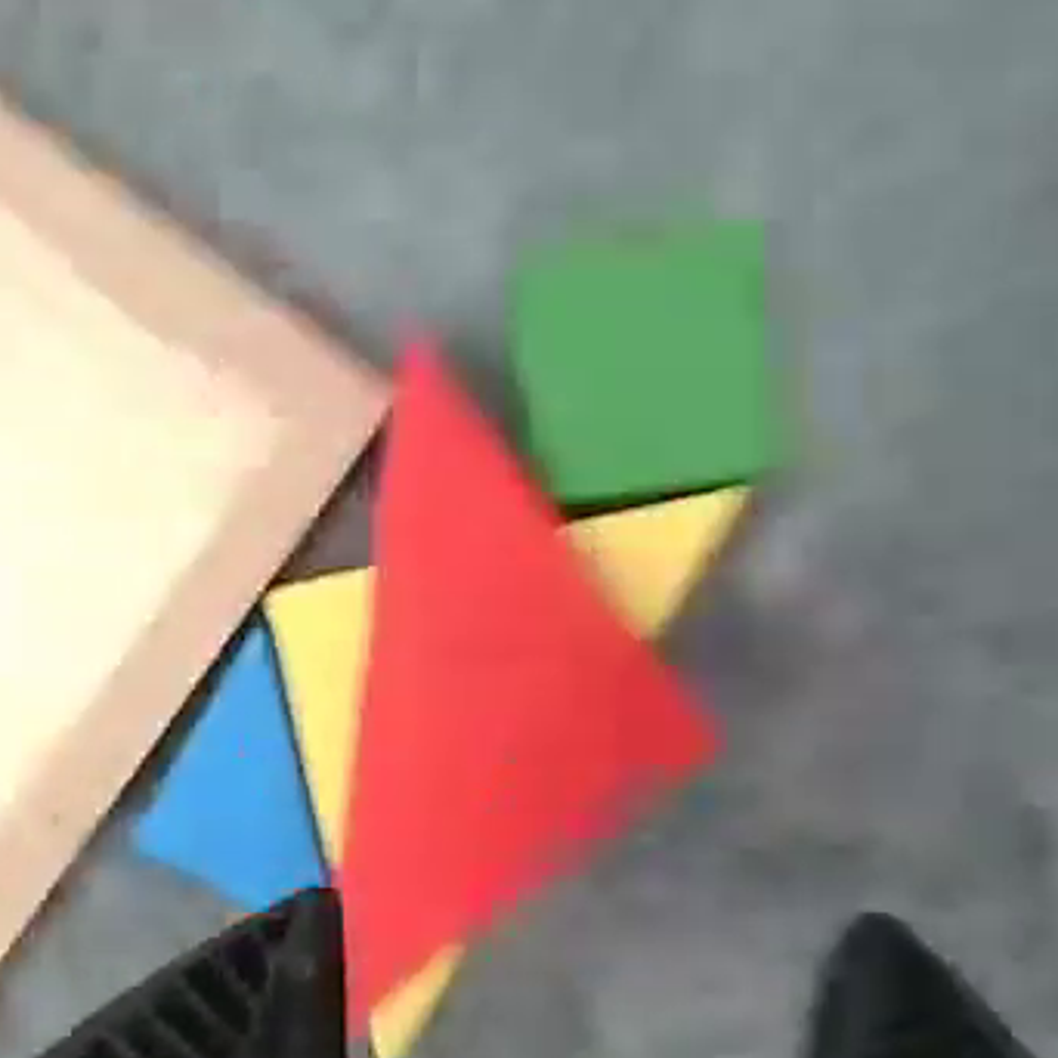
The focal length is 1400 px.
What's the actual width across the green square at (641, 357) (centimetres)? 4.1 centimetres.
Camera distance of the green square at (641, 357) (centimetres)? 21.1 centimetres.
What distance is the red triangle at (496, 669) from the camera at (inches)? 8.0 inches.
